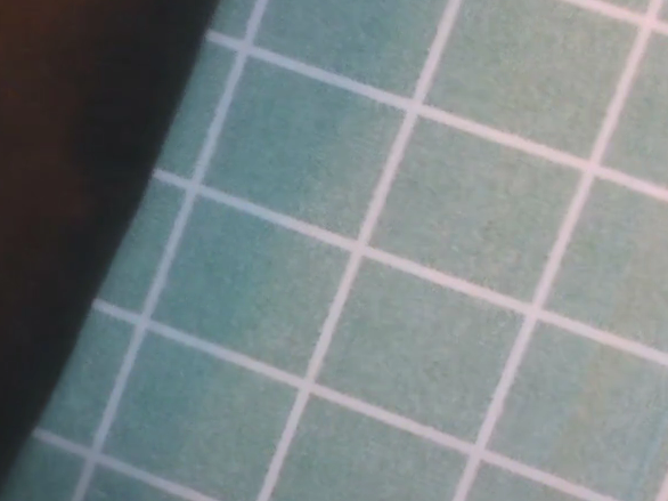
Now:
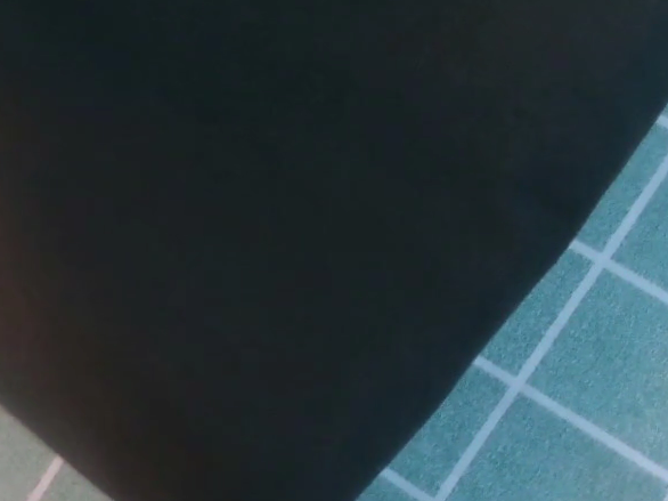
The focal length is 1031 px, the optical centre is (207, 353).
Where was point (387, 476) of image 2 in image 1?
[42, 438]
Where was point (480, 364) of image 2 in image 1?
[106, 311]
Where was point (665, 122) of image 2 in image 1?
[221, 40]
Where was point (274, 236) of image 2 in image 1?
out of view
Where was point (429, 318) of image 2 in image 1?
[33, 278]
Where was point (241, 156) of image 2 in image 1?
out of view
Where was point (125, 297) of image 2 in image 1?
out of view
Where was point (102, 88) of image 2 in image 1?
out of view
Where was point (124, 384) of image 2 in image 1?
out of view
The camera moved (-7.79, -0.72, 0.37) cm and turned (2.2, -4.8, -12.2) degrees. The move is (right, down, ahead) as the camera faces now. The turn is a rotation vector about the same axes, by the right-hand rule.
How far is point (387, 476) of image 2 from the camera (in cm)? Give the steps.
Same point in image 1: (42, 438)
Lens distortion: small
Without the rotation = (42, 438) rotated by (-2.2, 4.8, 12.2) degrees = (110, 449)
Disparity in x = 110 − 387 = -277 px
Pixels from centre = 110 − 207 = -97 px
Depth = (focal length × move right − pixels from centre × move ahead) ÷ disparity = (1031 × (-7.79) − (-97) × 0.37) ÷ (-277) = (-8031.49 − (-35.89)) ÷ (-277) = -7995.6 ÷ (-277) = 28.9 cm
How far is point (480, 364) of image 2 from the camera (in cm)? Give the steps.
Same point in image 1: (106, 311)
Lens distortion: small
Without the rotation = (106, 311) rotated by (-2.2, 4.8, 12.2) degrees = (199, 339)
Disparity in x = 199 − 480 = -281 px
Pixels from centre = 199 − 207 = -8 px
Depth = (focal length × move right − pixels from centre × move ahead) ÷ disparity = (1031 × (-7.79) − (-8) × 0.37) ÷ (-281) = (-8031.49 − (-2.96)) ÷ (-281) = -8028.53 ÷ (-281) = 28.6 cm
